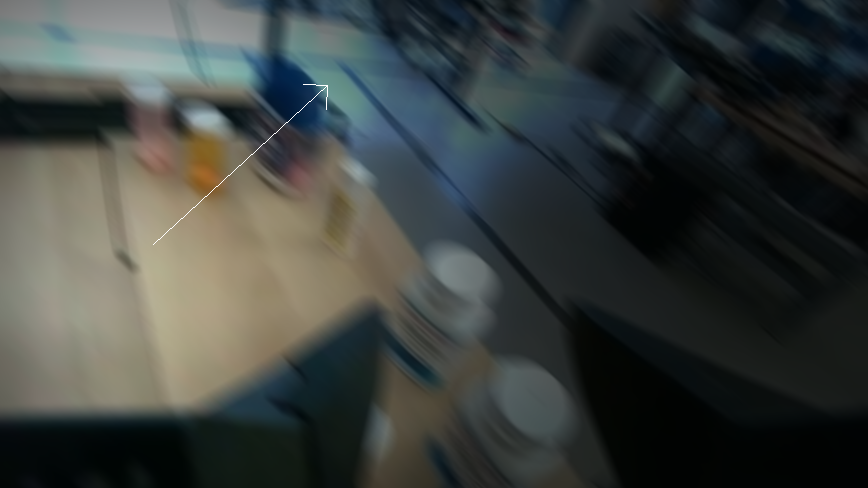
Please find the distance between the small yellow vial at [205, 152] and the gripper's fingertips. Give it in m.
0.295 m
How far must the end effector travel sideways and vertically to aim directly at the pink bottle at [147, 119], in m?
left by 0.225 m; up by 0.029 m
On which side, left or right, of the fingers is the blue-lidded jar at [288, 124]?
left
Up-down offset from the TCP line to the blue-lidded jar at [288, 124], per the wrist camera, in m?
up by 0.025 m
